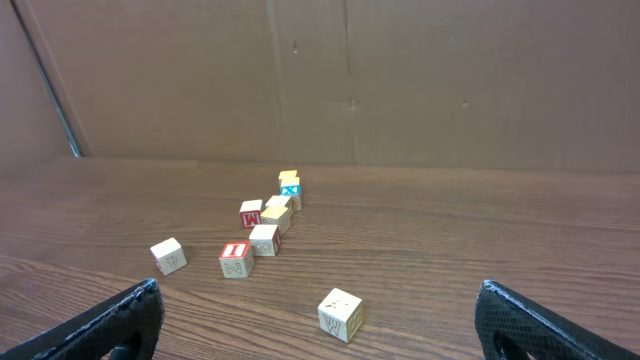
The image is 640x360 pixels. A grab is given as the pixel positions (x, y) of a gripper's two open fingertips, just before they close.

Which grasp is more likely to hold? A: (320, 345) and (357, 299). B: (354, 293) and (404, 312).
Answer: A

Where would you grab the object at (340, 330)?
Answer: [[295, 322], [388, 317]]

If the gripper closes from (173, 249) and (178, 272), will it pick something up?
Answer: Yes

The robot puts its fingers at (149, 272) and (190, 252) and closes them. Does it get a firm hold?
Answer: Yes

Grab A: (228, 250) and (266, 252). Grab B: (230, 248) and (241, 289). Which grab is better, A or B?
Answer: B

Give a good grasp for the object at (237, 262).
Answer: [[216, 255], [256, 283]]

